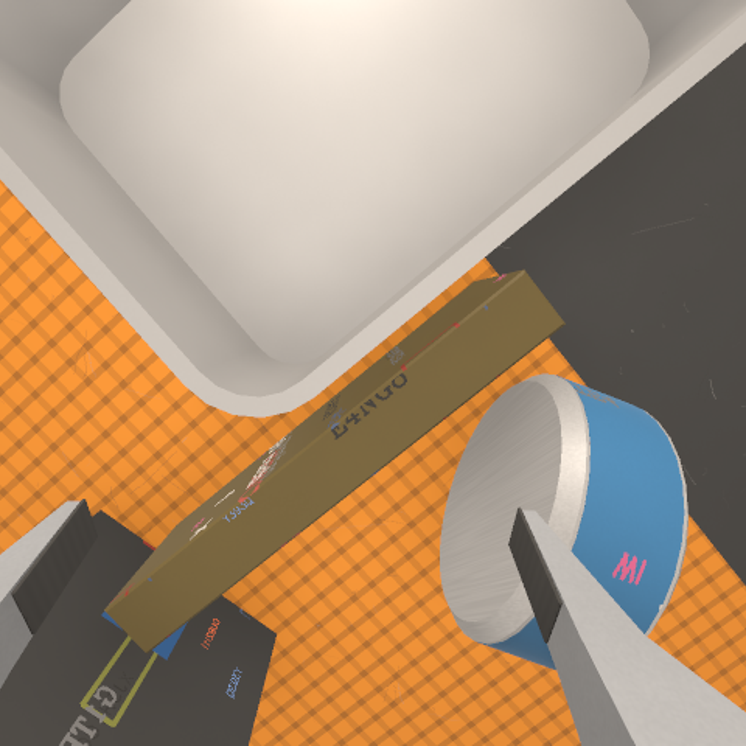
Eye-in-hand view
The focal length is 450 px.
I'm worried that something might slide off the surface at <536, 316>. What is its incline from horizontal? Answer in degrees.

0°

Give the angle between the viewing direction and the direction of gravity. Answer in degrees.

8°

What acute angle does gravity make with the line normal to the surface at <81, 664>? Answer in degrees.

90°

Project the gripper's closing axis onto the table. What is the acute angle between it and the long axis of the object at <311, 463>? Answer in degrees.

41°

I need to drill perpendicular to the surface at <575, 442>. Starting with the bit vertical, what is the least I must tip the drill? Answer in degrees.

60°

